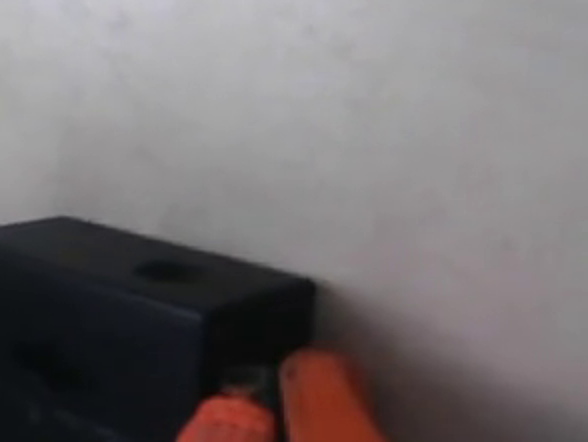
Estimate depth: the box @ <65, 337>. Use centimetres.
12.4 cm

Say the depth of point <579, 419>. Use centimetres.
11.2 cm

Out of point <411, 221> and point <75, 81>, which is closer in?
Point <411, 221>

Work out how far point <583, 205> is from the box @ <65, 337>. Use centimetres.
6.5 cm

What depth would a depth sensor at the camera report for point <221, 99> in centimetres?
13.7 cm

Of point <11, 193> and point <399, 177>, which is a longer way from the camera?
Point <11, 193>

